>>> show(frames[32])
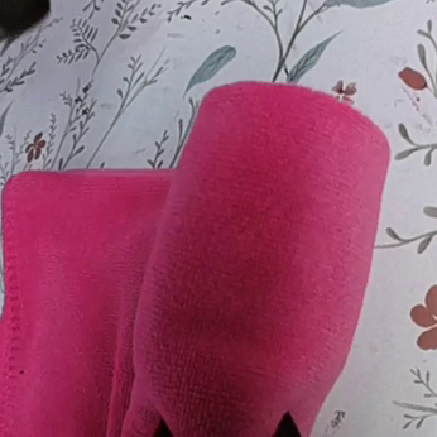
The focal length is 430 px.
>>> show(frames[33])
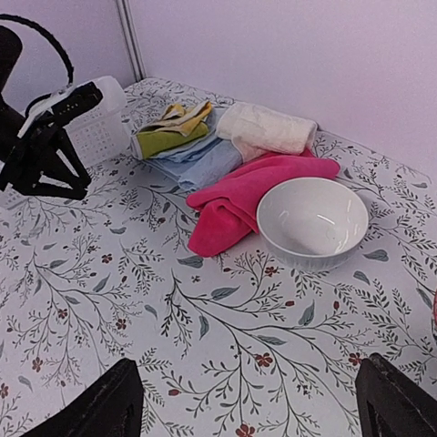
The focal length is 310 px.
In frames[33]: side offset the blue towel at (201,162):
63 mm left
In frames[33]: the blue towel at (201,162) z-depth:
442 mm
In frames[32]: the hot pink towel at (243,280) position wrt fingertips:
3 mm right, 40 mm up, 5 mm forward
